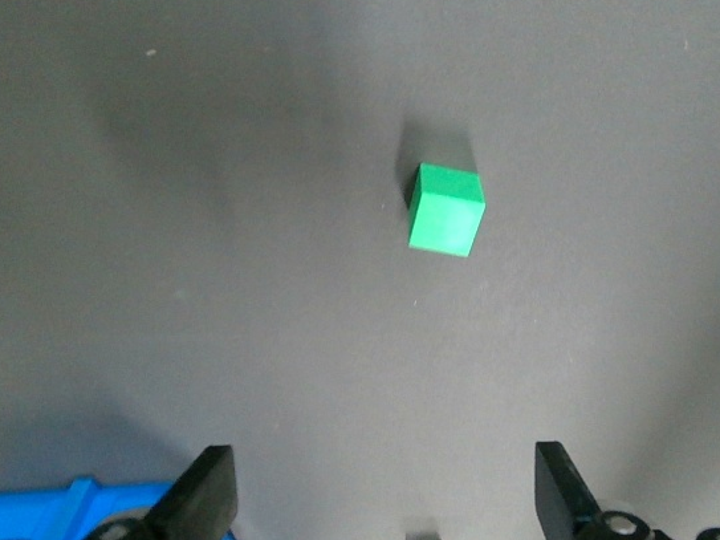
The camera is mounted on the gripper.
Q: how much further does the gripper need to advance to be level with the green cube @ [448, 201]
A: 114 mm.
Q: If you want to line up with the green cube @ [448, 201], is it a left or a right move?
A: Right.
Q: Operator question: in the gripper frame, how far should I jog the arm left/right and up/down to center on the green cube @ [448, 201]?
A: Right by 26 mm, up by 95 mm.
